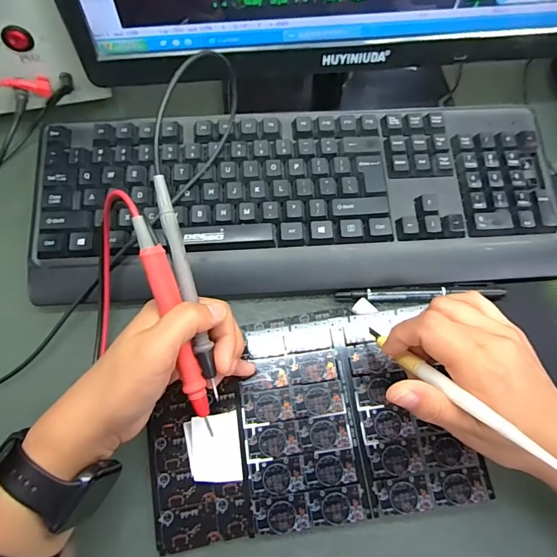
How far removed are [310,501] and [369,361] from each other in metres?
0.108

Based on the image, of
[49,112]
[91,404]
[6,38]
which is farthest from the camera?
[49,112]

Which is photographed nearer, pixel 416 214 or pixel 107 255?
pixel 107 255

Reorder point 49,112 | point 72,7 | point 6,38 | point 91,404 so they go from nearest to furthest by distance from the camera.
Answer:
1. point 91,404
2. point 72,7
3. point 6,38
4. point 49,112

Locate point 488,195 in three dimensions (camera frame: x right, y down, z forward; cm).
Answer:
(17.7, -7.0, 35.5)

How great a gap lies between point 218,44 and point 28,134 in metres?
0.203

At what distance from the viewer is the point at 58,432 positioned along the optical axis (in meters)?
0.233

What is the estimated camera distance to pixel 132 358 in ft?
0.770

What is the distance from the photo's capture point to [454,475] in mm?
284

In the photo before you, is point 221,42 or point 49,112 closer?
point 221,42

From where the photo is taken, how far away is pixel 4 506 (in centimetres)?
22.4

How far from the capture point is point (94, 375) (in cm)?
24.2

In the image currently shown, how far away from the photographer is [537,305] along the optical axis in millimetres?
351

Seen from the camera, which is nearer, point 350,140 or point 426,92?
point 350,140

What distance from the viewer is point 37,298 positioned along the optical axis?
0.339 m

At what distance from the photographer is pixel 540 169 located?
0.375m

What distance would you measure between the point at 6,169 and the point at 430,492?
17.09 inches

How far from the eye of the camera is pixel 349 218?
0.347m

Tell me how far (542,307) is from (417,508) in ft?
0.649

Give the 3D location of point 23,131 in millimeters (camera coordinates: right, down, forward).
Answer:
(-237, -136, 403)

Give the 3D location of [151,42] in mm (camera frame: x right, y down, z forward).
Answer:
(-100, -185, 342)

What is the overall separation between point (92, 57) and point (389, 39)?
9.40 inches

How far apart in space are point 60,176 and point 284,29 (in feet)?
0.708
